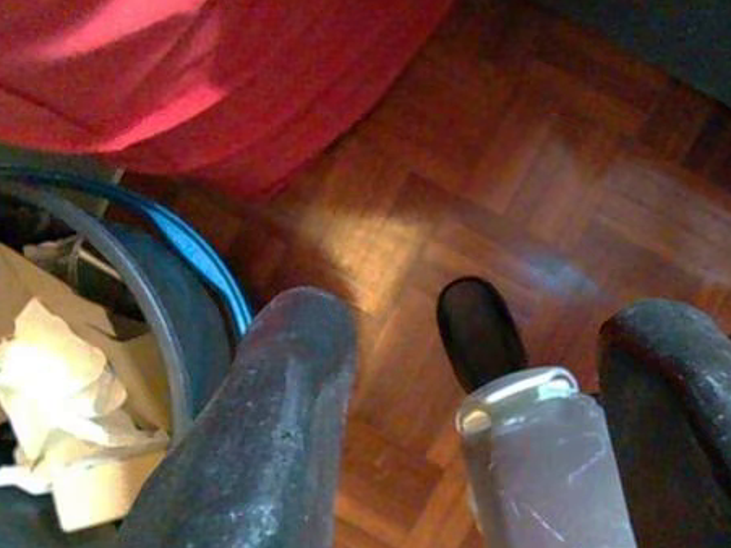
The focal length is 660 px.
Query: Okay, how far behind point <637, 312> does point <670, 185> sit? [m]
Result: 0.524 m
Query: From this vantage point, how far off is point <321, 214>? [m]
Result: 0.670 m
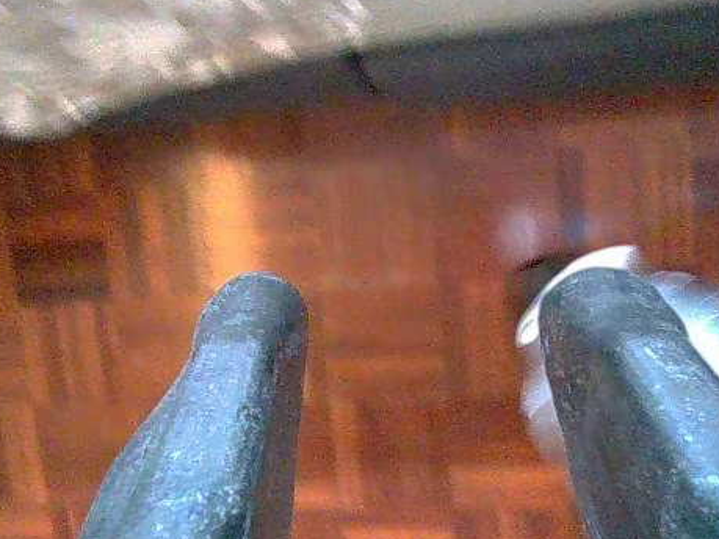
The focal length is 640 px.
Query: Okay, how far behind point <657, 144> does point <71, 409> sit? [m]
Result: 0.213 m
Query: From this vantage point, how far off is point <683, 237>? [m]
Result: 0.622 m
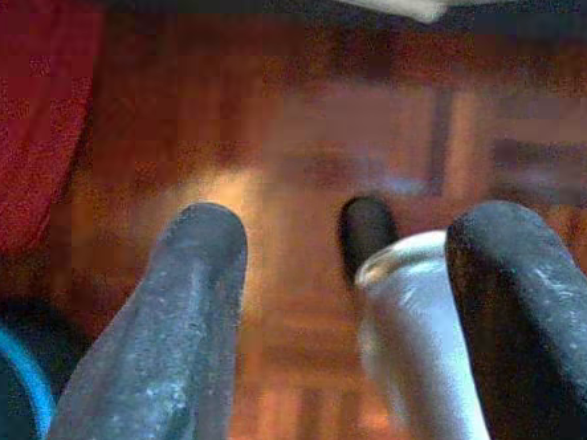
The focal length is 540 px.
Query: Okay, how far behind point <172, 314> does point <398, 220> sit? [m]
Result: 0.607 m
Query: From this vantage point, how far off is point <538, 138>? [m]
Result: 0.642 m
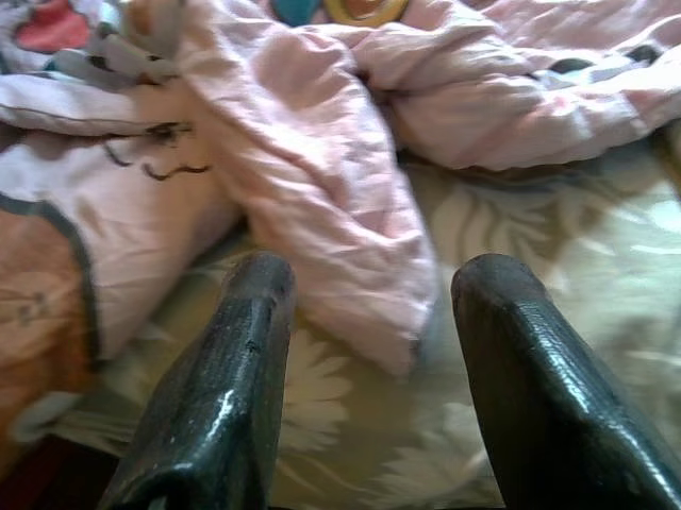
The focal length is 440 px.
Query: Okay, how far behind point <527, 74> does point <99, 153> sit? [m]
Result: 0.041 m
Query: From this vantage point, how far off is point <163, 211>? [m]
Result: 0.243 m
